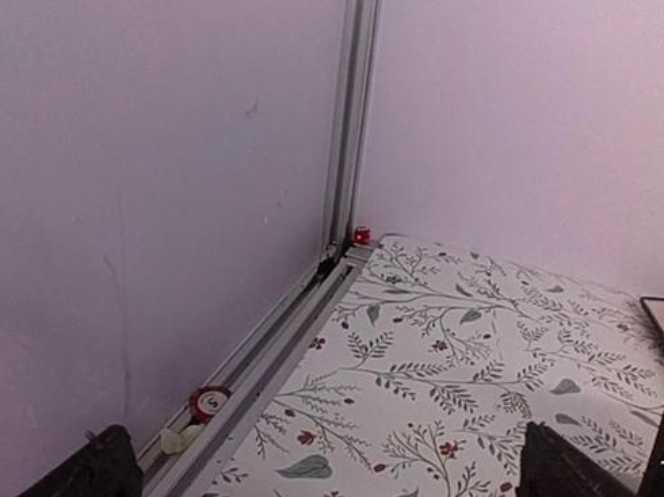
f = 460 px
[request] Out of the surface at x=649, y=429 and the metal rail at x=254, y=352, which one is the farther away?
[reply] the metal rail at x=254, y=352
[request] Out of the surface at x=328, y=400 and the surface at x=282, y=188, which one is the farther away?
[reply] the surface at x=282, y=188
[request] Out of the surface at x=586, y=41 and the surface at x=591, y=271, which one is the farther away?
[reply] the surface at x=591, y=271
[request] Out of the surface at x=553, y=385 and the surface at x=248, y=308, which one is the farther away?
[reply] the surface at x=248, y=308
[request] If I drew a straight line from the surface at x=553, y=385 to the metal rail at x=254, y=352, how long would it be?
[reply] approx. 10.5 inches
